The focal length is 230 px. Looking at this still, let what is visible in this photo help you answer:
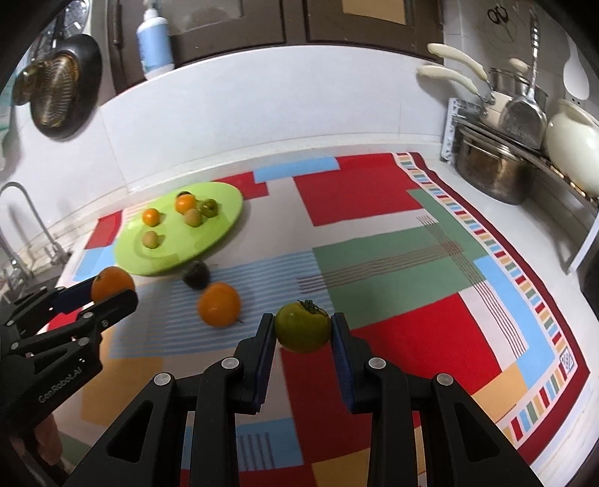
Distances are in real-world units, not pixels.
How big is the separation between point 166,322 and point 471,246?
0.37m

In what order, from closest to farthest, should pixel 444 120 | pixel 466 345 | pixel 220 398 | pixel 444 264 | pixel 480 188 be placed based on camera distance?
pixel 220 398 → pixel 466 345 → pixel 444 264 → pixel 480 188 → pixel 444 120

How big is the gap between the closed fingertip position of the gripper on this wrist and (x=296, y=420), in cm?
8.2

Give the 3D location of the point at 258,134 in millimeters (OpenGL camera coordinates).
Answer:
(-80, 224, -372)

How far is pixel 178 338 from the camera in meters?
0.19

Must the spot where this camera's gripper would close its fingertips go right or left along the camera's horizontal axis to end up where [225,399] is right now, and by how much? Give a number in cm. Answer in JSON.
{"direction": "left", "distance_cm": 2.4}

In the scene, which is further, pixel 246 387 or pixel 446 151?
pixel 446 151

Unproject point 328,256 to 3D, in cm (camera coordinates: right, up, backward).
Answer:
(2.7, 0.1, -25.2)

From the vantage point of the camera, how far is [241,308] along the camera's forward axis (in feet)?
0.69

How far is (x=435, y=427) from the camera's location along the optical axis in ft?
0.15

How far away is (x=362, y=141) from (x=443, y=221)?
0.23 m

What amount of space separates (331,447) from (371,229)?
24.3 centimetres

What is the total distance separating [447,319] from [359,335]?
90 millimetres

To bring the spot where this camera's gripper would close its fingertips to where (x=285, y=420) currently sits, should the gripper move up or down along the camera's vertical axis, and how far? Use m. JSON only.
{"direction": "down", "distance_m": 0.082}

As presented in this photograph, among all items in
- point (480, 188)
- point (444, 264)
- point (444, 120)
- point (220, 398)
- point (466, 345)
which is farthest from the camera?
point (444, 120)

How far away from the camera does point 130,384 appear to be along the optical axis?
149 mm

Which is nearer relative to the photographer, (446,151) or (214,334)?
(214,334)

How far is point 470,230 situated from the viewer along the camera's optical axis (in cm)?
26.8

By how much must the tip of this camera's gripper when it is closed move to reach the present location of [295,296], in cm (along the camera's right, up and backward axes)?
(-0.8, -0.1, -8.8)

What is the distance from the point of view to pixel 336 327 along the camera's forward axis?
99mm

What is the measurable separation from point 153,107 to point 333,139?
0.35 meters

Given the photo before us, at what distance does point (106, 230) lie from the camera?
33.9 centimetres

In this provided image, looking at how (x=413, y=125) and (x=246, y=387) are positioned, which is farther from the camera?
(x=413, y=125)

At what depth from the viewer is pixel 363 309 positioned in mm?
201

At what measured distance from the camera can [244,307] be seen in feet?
0.69

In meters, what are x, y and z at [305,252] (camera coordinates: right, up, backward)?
(0.003, 0.005, -0.259)

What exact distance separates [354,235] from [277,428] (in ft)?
0.73
